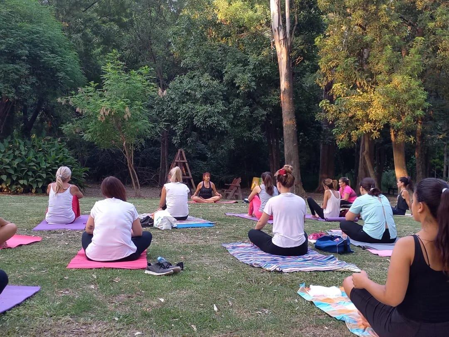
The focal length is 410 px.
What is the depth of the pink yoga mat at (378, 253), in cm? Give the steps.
Opposite edges: (366, 249), (392, 250)
True span across the view ≈ 38.1 cm
Span in the image = sqrt((392 - 366)^2 + (250 - 249)^2) = 26 px
Depth = focal length * true span / span in the image = 410 * 38.1 / 26 = 600.8 cm
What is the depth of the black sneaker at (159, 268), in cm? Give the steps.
Opposite edges: (146, 266), (173, 272)
True span across the view ≈ 30.8 cm
Span in the image = sqrt((173 - 146)^2 + (272 - 266)^2) = 28 px
Depth = focal length * true span / span in the image = 410 * 30.8 / 28 = 451.0 cm
